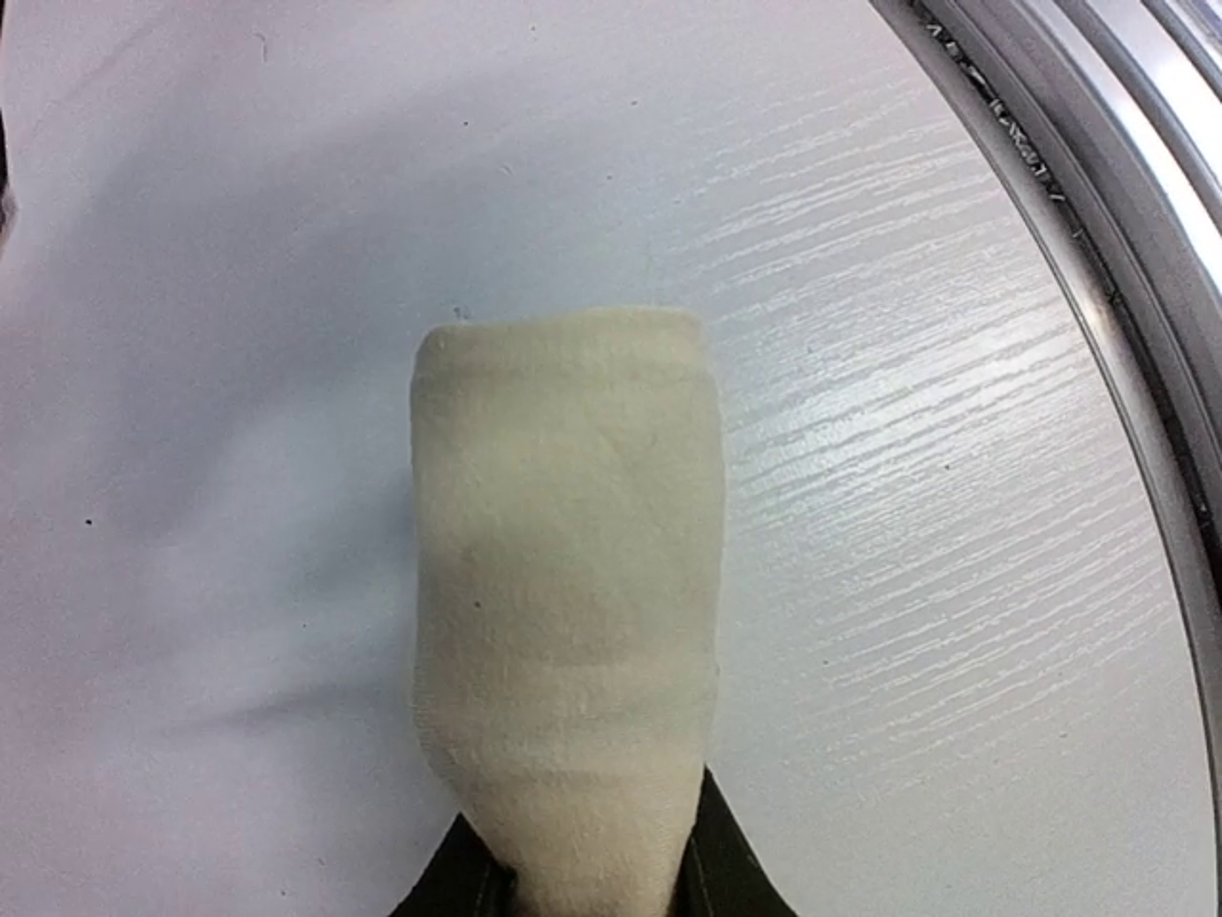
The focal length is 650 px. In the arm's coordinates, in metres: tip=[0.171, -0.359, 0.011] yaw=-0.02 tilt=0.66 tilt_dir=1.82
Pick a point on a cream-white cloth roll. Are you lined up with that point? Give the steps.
Cream-white cloth roll: pixel (568, 593)
Where the gripper would land, going straight down: (591, 783)
Offset right in the picture ≈ 0.003 m
Offset up in the picture ≈ 0.032 m
Picture right, in the arm's axes = (cos(yaw), sin(yaw)) = (cos(-0.02), sin(-0.02)) = (1.000, -0.020)
Picture up, in the arm's axes = (-sin(yaw), cos(yaw)) = (0.020, 1.000)
Move = offset right × picture right + offset up × picture up = 0.003 × (1.000, -0.020) + 0.032 × (0.020, 1.000) = (0.004, 0.032) m
New position = tip + move = (0.171, -0.359) + (0.004, 0.032) = (0.175, -0.327) m
Distance to move = √(0.004² + 0.032²) = 0.032 m
Lined up (within 0.02 m)? 0.032 ≥ 0.02, so no
